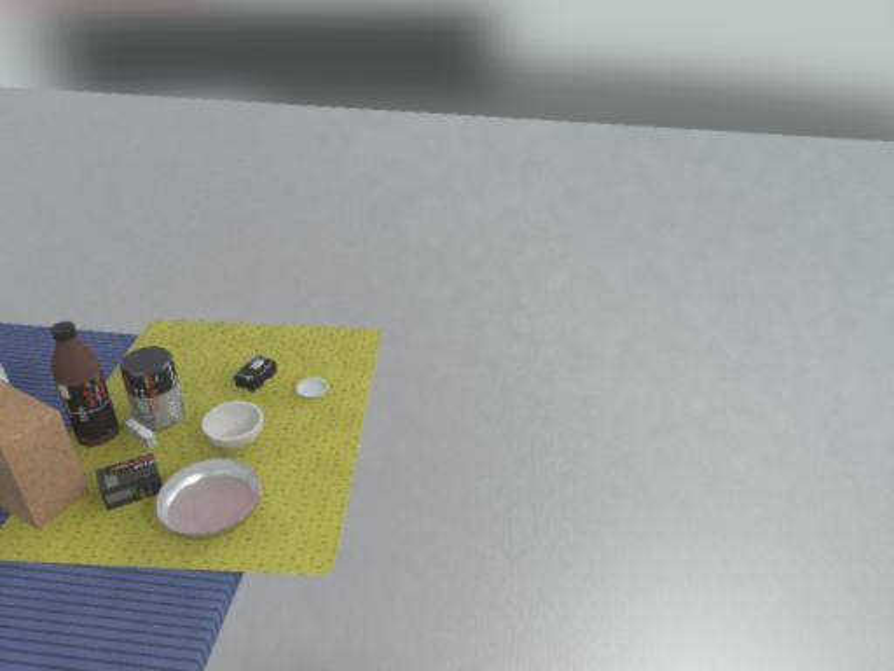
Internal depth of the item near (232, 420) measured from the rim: 3 cm
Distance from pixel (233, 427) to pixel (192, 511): 17 cm
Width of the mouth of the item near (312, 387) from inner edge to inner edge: 5 cm
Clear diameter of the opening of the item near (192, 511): 13 cm
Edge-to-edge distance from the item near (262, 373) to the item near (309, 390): 6 cm
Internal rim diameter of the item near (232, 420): 8 cm
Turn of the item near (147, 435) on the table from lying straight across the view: 37°
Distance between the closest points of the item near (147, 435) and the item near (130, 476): 6 cm
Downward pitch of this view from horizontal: 34°
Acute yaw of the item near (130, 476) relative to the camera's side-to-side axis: 29°
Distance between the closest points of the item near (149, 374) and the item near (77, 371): 2 cm
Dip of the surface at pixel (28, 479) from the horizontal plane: 90°
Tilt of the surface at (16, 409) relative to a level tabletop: 0°
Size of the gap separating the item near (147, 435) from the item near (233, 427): 7 cm
